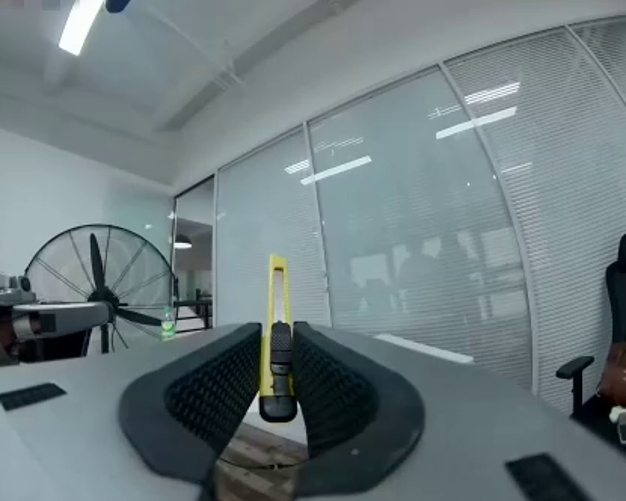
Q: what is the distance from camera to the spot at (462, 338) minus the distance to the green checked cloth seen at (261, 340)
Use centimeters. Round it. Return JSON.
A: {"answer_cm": null}
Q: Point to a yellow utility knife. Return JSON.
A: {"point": [278, 337]}
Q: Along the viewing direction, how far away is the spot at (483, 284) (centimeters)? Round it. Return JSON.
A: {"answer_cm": 105}
